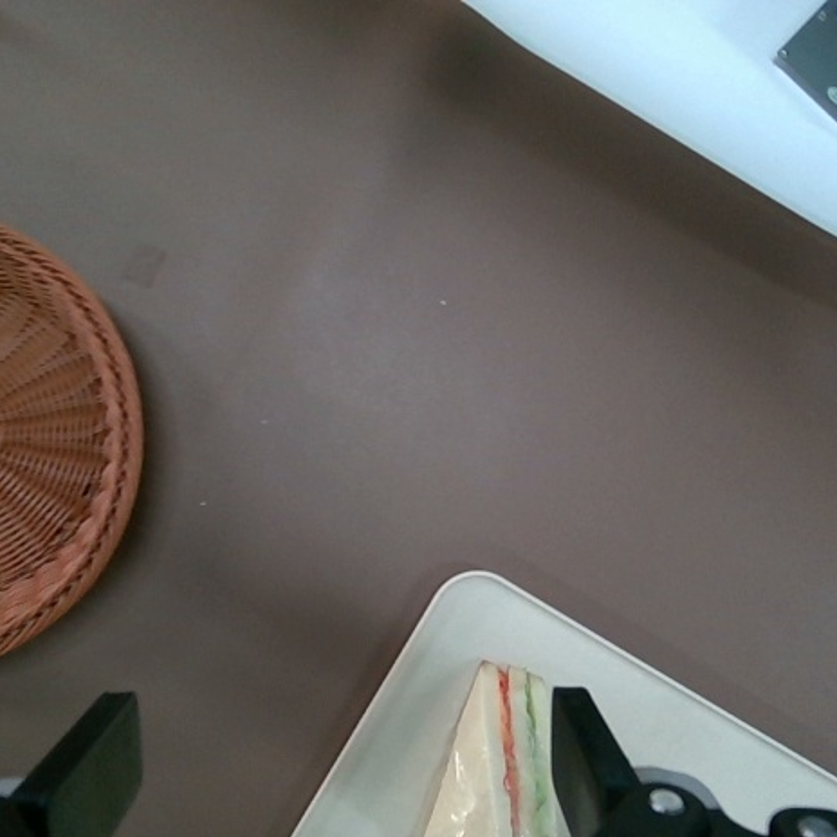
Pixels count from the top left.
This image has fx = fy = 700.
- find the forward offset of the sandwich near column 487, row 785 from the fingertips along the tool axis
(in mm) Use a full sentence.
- In the pointing direction, the distance still to close between the jaws and the sandwich near column 487, row 785 is 247 mm.
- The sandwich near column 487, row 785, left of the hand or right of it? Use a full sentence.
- Relative to the gripper, the sandwich near column 487, row 785 is on the right.
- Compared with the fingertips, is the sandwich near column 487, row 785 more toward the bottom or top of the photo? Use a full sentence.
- The sandwich near column 487, row 785 is nearer the bottom of the photo than the fingertips.
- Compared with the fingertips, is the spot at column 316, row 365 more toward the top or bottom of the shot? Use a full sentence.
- The spot at column 316, row 365 is closer to the top edge than the fingertips.
